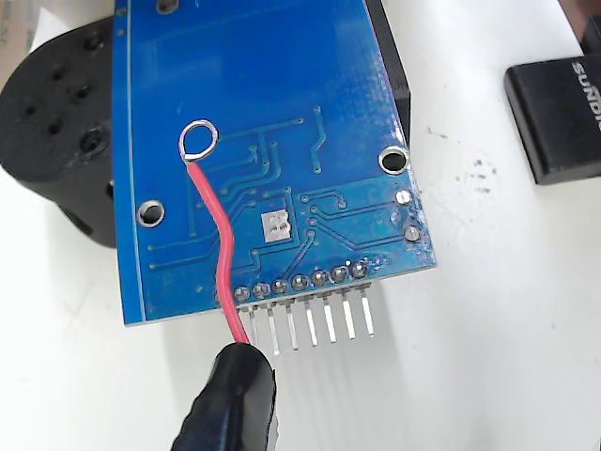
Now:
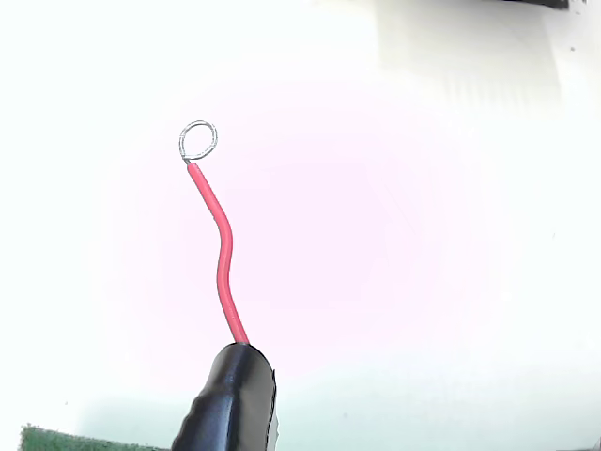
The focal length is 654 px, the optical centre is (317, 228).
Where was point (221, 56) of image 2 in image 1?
[12, 373]
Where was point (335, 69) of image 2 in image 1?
[119, 377]
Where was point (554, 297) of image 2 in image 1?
out of view
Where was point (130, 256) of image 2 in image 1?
out of view
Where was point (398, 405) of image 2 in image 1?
out of view
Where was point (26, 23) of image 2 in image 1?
out of view
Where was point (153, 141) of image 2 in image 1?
out of view
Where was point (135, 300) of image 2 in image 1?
out of view
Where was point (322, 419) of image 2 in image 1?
out of view
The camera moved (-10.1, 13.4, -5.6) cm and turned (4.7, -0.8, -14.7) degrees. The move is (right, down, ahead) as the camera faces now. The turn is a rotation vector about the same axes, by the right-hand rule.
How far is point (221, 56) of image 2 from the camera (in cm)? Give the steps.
Same point in image 1: (12, 373)
Lens distortion: too large to triangulate
Estimated depth ≈ 30.7 cm
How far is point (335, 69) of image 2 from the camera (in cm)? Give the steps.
Same point in image 1: (119, 377)
Lens distortion: too large to triangulate
Estimated depth ≈ 30.0 cm
